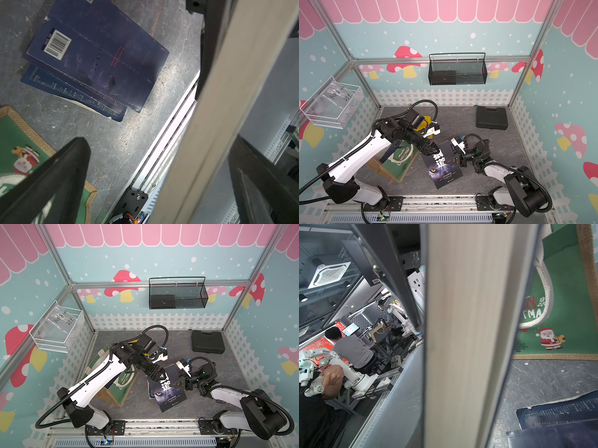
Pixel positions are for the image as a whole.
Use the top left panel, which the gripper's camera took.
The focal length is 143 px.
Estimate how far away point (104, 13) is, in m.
0.318
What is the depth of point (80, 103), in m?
0.299
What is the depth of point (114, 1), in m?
0.332
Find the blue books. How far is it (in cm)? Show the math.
Pixel: (96, 57)
Endpoints: (73, 100), (119, 9)
Size in the image = sqrt((119 - 73)**2 + (100 - 9)**2) = 102 px
Real size ~ 21.9 cm
Depth = focal length * real size / size in the image = 143 * 21.9 / 102 = 30.7 cm
